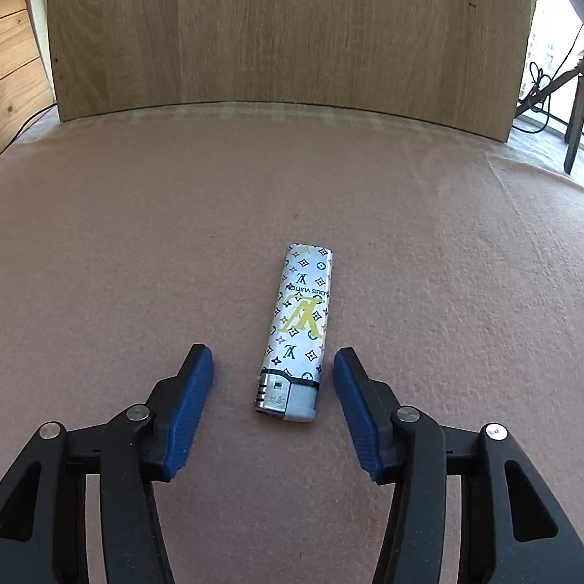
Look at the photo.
[request] I'm about to grab the silver lighter. How wide is it? Measure in inches. Leave out the unit.
[reply] 0.9
[request] How far does the silver lighter lie from the point of view of this shot? Measure in inches. Leave out the unit.
[reply] 4.9
[request] What distance separates the silver lighter at (296, 329) from the pink cloth at (119, 229)? Measure in inches. Leave out the unit.
[reply] 4.9
